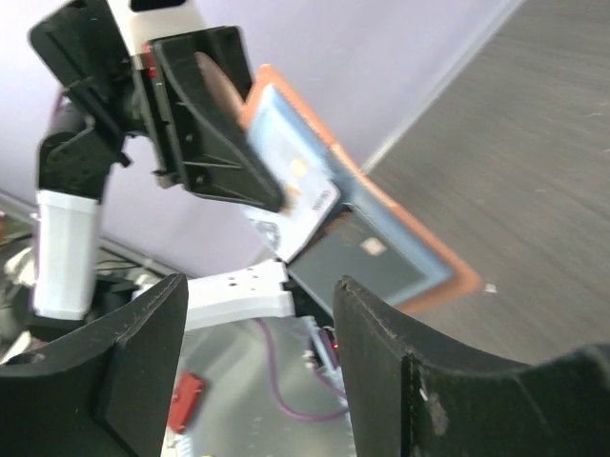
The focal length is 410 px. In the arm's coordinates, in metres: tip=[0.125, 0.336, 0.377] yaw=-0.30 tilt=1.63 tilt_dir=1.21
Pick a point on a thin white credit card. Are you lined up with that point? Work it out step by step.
Thin white credit card: at (283, 147)
Spot straight below the gripper: below the picture
Offset right in the picture ≈ 0.007 m
Offset up in the picture ≈ 0.090 m
Picture right, in the arm's axes = (cos(yaw), sin(yaw)) = (cos(-0.30), sin(-0.30)) = (0.955, -0.296)
Picture up, in the arm's axes = (-sin(yaw), cos(yaw)) = (0.296, 0.955)
Move = offset right · picture right + offset up · picture up = 0.007 · (0.955, -0.296) + 0.090 · (0.296, 0.955) = (0.033, 0.084) m
Goal = tip + move = (0.125, 0.336) + (0.033, 0.084) = (0.158, 0.420) m
Length of the move = √(0.033² + 0.084²) = 0.090 m
Lined up (within 0.02 m)? 0.090 ≥ 0.02, so no
